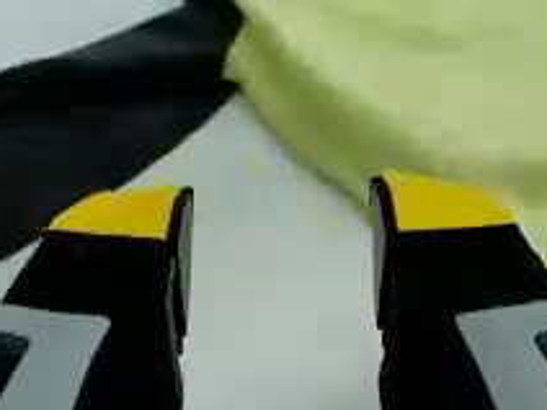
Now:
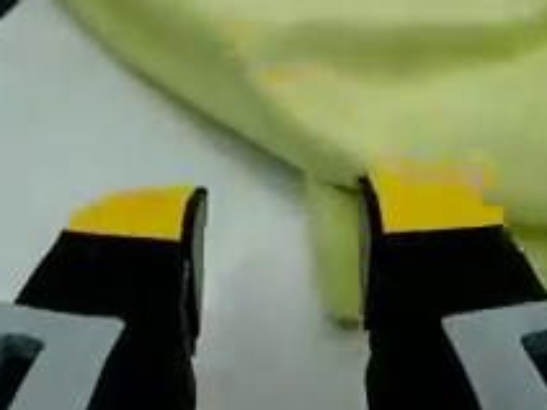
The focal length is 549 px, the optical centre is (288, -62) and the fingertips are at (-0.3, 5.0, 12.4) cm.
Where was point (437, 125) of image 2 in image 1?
out of view
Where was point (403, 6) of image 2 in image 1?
out of view
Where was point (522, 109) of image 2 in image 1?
out of view
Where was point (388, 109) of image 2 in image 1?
[546, 227]
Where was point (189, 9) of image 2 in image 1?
[400, 145]
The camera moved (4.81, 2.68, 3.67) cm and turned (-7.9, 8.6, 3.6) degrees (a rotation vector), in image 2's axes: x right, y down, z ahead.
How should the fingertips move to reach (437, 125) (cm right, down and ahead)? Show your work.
In image 1: out of view, so can't triangulate
Depth by eye ≈ 15.3 cm
Right of the camera ≈ 4.5 cm
Down from the camera ≈ 5.6 cm
From the fingertips = (right, down, depth) − fingertips = (4.5, 5.6, 15.3) − (-0.3, 5.0, 12.4) = (4.8, 0.6, 2.9) cm
Between the fingers? no
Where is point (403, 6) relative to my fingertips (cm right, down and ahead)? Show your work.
In image 1: out of view, so can't triangulate
Depth by eye ≈ 18.6 cm
Right of the camera = (x − centre x) × depth ÷ focal length = (403 − 288) × 18.6 ÷ 549 = 3.9 cm
Down from the camera = (y − centre y) × depth ÷ focal length = (6 − (-62)) × 18.6 ÷ 549 = 2.3 cm
From the fingertips = (right, down, depth) − fingertips = (3.9, 2.3, 18.6) − (-0.3, 5.0, 12.4) = (4.2, -2.7, 6.2) cm
Between the fingers? no
